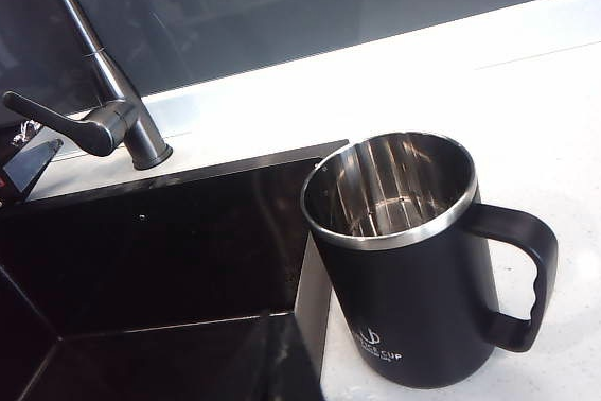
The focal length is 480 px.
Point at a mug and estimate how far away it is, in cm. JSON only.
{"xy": [408, 258], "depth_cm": 20.0}
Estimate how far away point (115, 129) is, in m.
0.51
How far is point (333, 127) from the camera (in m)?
0.53
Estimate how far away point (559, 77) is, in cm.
48.3
